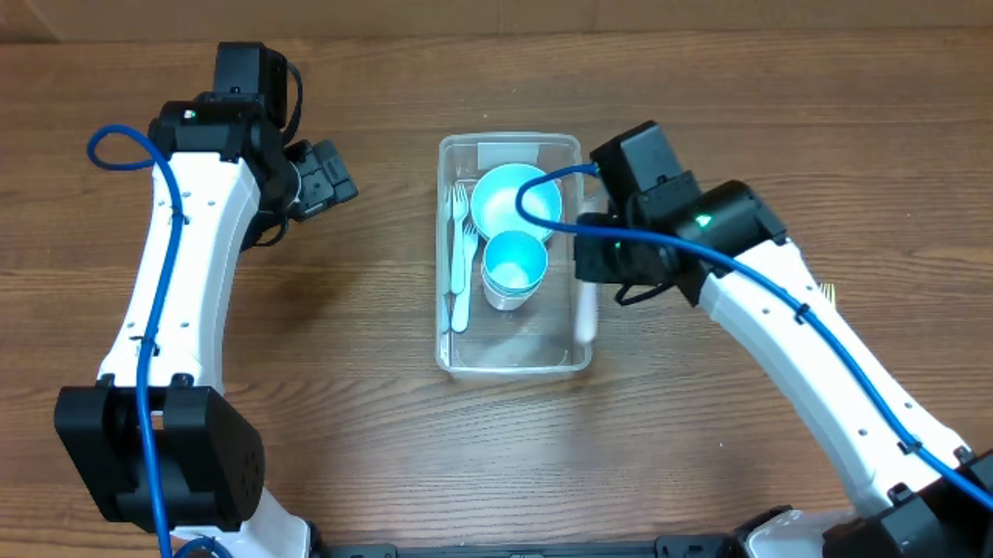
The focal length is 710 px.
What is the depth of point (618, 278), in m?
0.68
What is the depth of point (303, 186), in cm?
70.0
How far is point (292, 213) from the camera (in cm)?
70.2
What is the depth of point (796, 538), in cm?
57.9
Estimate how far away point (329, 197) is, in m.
0.70
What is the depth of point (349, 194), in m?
0.73
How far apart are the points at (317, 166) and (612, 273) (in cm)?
31.0
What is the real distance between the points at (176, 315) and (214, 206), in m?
0.08
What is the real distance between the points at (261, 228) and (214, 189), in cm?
20.7
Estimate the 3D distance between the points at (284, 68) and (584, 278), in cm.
33.2
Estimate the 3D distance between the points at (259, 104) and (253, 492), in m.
0.29
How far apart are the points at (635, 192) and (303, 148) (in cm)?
34.1
